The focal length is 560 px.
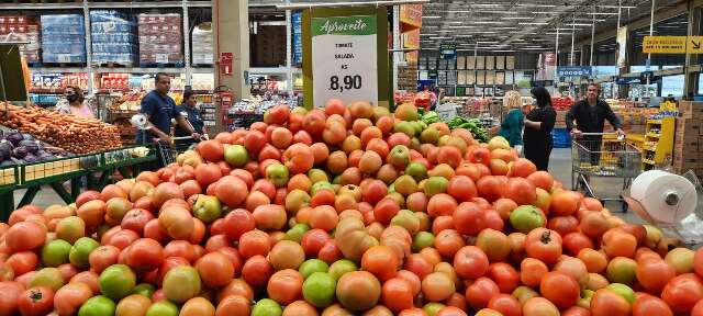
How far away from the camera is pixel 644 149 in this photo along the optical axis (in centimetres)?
1032

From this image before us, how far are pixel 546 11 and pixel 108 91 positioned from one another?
21271mm

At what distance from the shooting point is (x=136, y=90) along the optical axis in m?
9.30

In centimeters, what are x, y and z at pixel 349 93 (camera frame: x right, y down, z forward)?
(-1, -35, 301)

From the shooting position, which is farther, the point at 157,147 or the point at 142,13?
the point at 142,13

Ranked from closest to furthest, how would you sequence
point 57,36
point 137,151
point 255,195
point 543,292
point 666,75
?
point 543,292 → point 255,195 → point 137,151 → point 57,36 → point 666,75

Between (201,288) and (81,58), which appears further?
(81,58)

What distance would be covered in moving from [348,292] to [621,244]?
92 centimetres

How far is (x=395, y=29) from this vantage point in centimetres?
867

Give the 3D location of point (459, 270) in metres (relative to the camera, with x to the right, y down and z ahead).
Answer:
(0.33, 0.34, 1.68)

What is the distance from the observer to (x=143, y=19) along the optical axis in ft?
27.7

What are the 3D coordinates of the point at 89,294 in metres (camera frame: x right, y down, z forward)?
(-0.75, 0.39, 1.61)

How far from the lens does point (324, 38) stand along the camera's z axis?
301 cm

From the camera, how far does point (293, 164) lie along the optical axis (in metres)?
2.22

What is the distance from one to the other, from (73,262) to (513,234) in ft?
4.67

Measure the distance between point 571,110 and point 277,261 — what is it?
21.3 feet

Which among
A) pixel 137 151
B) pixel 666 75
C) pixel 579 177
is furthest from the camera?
pixel 666 75

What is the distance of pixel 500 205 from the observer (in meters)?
1.95

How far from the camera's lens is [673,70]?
23812 mm

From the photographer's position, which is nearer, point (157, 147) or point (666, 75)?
point (157, 147)

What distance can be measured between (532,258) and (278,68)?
8.01 metres

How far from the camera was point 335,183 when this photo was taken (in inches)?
91.4

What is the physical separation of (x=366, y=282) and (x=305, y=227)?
490 mm
